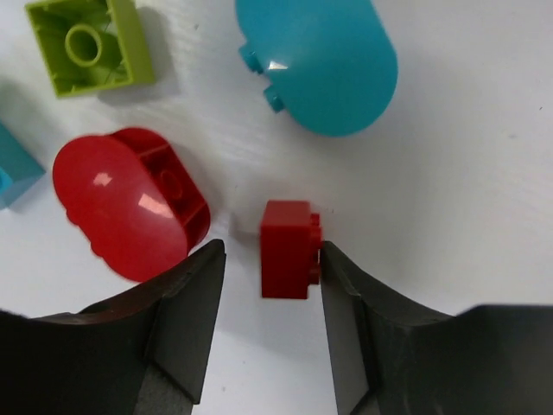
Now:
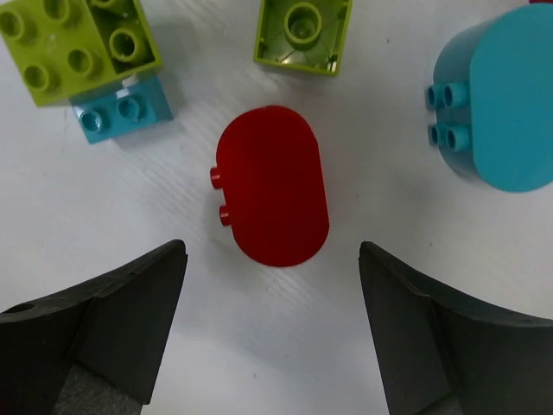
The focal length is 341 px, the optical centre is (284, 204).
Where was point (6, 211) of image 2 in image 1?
out of view
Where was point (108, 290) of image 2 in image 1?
on the gripper
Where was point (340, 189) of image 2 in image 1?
[219, 187]
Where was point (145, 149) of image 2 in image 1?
[36, 208]
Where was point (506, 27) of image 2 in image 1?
out of view
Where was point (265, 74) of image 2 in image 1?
[103, 103]
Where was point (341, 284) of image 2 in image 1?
hidden
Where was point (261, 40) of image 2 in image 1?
[54, 76]
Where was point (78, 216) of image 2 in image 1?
[9, 286]
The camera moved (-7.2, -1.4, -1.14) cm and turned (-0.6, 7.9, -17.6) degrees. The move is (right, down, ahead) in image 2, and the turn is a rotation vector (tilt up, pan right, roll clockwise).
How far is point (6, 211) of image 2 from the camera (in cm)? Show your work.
Match in image 1: out of view, so can't triangulate
Depth by eye ~ 16.8 cm
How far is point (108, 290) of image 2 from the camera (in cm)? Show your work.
Match in image 1: it moves with the camera, so can't triangulate
Depth by eye ~ 8.8 cm
